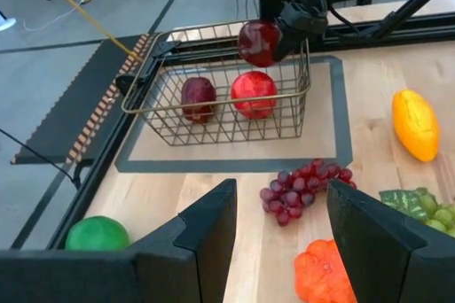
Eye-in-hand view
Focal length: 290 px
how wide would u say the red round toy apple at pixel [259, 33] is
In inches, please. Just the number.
2.4

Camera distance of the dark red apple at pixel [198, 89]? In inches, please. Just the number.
20.4

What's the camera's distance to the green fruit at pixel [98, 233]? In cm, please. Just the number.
37.0

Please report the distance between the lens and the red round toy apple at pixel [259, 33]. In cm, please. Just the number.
43.3

